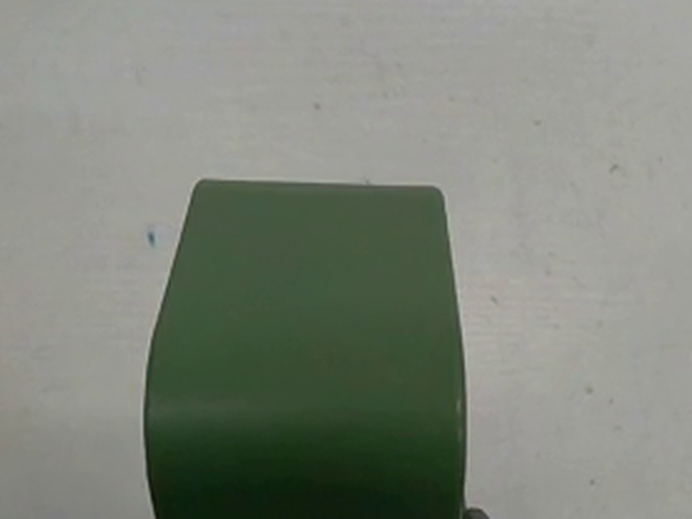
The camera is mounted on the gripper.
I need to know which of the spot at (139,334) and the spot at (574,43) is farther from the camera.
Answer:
spot at (574,43)
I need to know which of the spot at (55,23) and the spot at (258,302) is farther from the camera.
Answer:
spot at (55,23)
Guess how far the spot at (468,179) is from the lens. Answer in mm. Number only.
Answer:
320
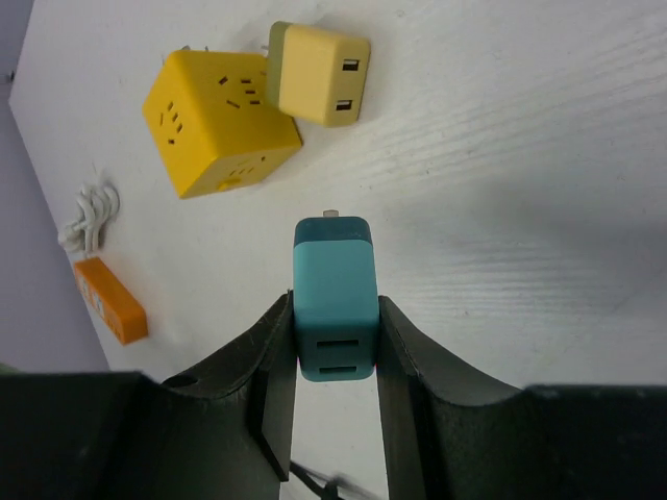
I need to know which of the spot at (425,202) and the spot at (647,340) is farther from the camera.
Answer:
spot at (425,202)
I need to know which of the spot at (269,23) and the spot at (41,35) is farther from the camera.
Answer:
spot at (41,35)
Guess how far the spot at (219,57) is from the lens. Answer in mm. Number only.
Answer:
214
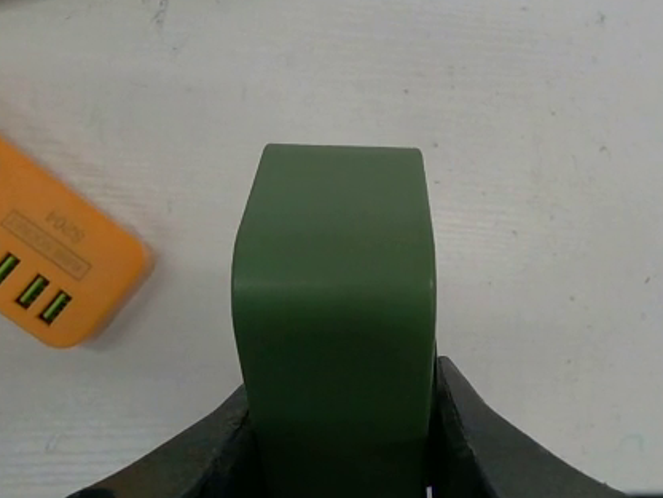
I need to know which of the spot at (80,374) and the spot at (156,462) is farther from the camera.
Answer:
spot at (80,374)
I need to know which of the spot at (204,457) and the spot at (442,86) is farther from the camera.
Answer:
spot at (442,86)
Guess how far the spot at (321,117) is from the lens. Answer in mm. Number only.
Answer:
282
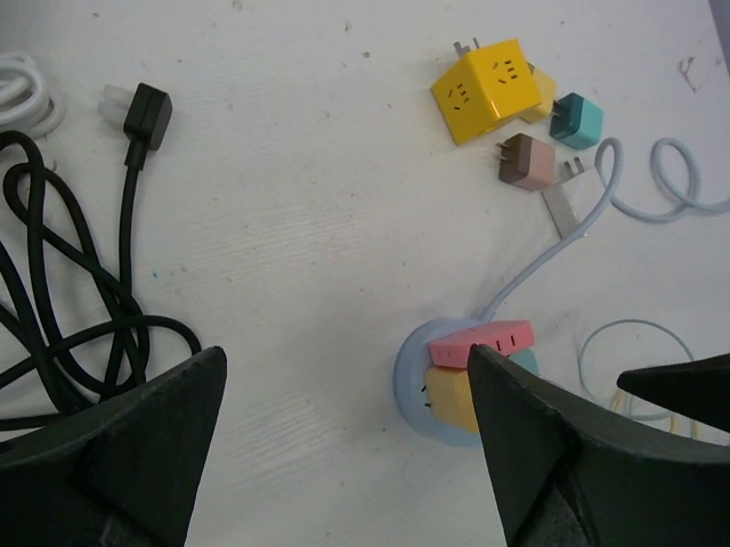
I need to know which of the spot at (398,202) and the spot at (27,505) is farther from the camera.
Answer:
spot at (398,202)
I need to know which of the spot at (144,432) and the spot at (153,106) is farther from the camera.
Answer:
spot at (153,106)
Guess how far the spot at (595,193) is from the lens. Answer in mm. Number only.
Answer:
428
